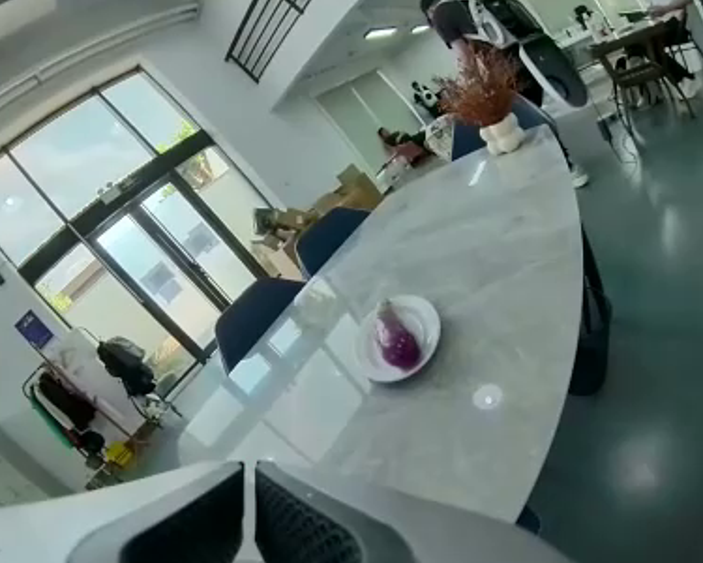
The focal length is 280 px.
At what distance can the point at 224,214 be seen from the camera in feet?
12.950

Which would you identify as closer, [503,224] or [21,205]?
[503,224]

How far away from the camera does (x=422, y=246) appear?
0.629 m

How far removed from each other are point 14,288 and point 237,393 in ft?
12.182

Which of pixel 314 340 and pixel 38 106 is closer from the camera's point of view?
pixel 314 340

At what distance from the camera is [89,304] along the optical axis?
2.541m

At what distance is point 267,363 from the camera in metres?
0.613

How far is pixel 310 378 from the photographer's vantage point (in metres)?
0.464

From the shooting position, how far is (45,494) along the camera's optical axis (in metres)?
1.295

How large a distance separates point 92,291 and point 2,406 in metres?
1.868

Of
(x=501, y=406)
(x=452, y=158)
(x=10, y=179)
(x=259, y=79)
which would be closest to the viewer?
(x=501, y=406)

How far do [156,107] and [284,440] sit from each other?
16.733 feet

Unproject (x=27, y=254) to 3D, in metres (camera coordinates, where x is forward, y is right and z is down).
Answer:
(2.046, -3.852, -0.558)

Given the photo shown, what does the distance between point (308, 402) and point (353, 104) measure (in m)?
6.365

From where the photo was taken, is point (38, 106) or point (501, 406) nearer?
point (501, 406)

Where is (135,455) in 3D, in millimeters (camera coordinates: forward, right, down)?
(2213, -2371, 1989)

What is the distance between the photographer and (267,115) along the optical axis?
433.7 cm

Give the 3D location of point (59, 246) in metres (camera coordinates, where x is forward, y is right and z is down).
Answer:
(2.356, -3.545, -0.626)

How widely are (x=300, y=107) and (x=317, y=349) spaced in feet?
17.716

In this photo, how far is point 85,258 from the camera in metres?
2.594

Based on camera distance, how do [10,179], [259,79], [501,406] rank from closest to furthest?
[501,406], [10,179], [259,79]

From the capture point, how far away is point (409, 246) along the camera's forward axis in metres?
0.671

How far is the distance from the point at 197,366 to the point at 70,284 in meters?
2.071
